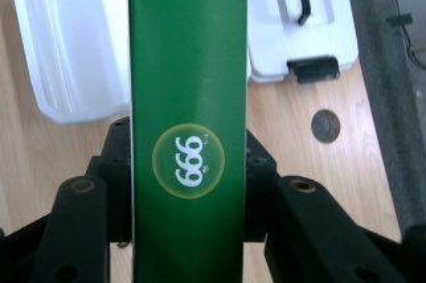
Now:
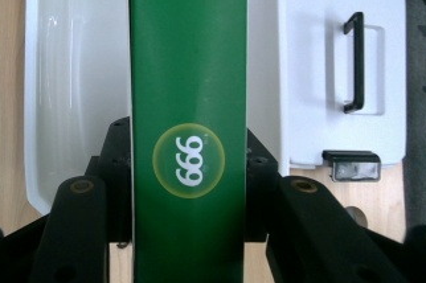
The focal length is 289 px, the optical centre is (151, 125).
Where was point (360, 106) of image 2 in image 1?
[308, 13]
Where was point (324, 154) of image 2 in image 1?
[288, 63]
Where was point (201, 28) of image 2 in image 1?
moved
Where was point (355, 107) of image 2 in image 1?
[304, 15]
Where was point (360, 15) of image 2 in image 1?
out of view
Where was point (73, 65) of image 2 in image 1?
[53, 25]
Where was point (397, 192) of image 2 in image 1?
[360, 90]
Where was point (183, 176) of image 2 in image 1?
moved
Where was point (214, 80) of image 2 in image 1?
moved
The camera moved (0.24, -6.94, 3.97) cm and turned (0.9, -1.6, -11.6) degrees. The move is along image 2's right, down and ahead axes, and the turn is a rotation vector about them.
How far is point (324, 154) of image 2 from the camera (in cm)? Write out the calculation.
Match in image 1: (288, 63)
Lens distortion: small
Without the rotation = (288, 63) rotated by (-0.9, 1.6, 11.6) degrees = (307, 97)
Disparity in y = 97 - 154 = -57 px
Pixels from centre = 97 - 125 = -28 px
Depth = (focal length × move down - pixels from centre × move ahead) / disparity = (289 × (-6.94) - (-28) × 3.97) / (-57) = (-2005.66 - (-111.16)) / (-57) = -1894.5 / (-57) = 33.2 cm
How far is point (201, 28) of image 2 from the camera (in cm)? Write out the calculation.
Match in image 1: it moved, so can't triangulate
Depth by eye ≈ 6.6 cm
